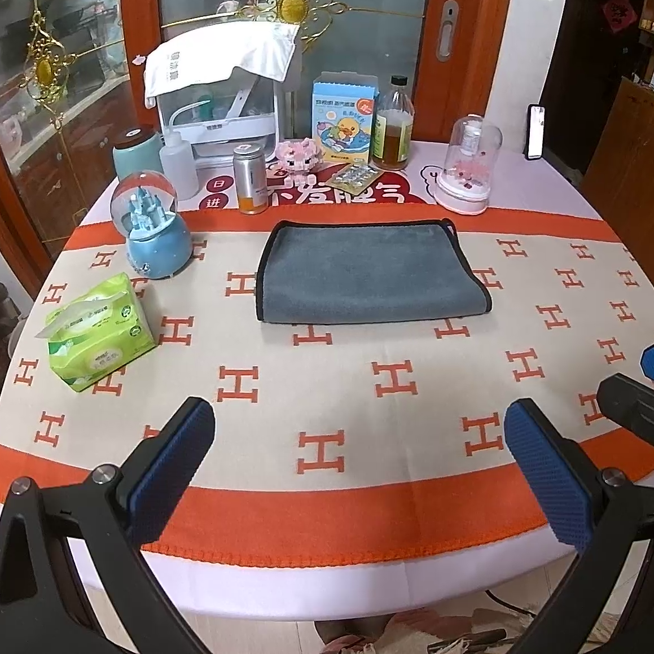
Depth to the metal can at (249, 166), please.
49.3 centimetres

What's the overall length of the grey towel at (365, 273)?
29.6 centimetres

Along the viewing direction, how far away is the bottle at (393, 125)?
60.4 centimetres

